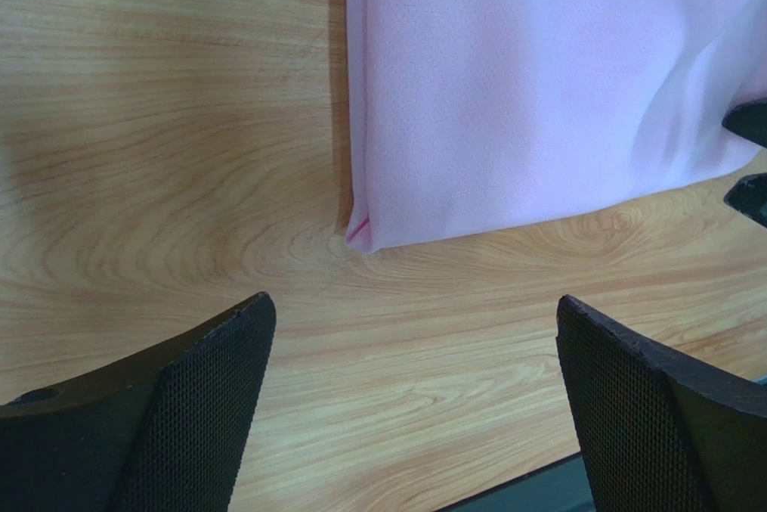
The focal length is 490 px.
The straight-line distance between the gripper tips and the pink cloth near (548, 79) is 9.7 centimeters.
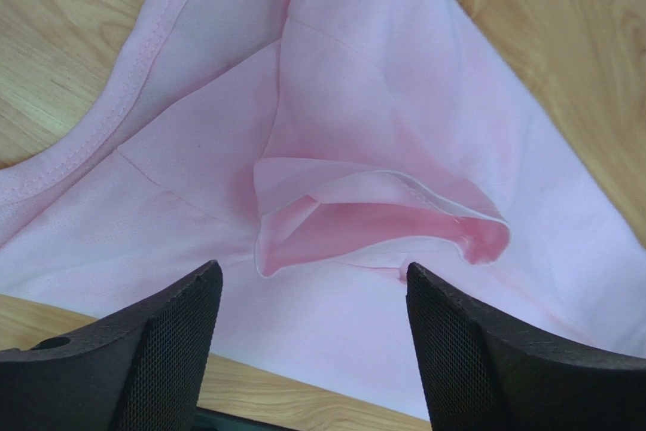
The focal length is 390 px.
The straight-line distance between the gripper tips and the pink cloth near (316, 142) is 8.3 centimeters.
